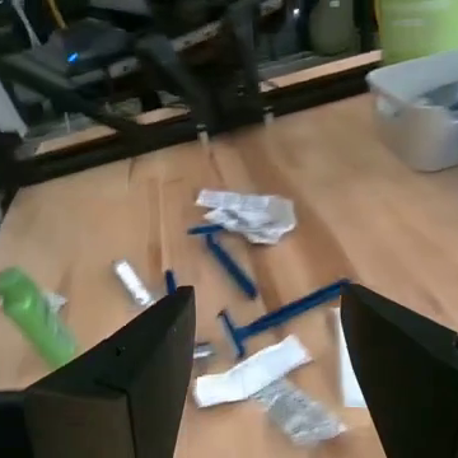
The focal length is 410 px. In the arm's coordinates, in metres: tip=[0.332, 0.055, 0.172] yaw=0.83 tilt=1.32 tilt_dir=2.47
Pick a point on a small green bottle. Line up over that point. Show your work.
Small green bottle: pixel (47, 335)
Where the gripper would land: below the image
Offset right in the image ≈ -0.194 m
Offset up in the image ≈ 0.131 m
Image right, in the arm's axes = (cos(yaw), sin(yaw)) = (cos(0.83), sin(0.83)) = (0.675, 0.738)
Image up, in the arm's axes = (-sin(yaw), cos(yaw)) = (-0.738, 0.675)
Move = offset right × image right + offset up × image up = -0.194 × (0.675, 0.738) + 0.131 × (-0.738, 0.675) = (-0.228, -0.055) m
New position = tip + move = (0.332, 0.055) + (-0.228, -0.055) = (0.104, 0.000) m
Distance to move = √((-0.228)² + (-0.055)²) = 0.235 m
Lined up before moving (within 0.02 m)? 0.235 ≥ 0.02, so no
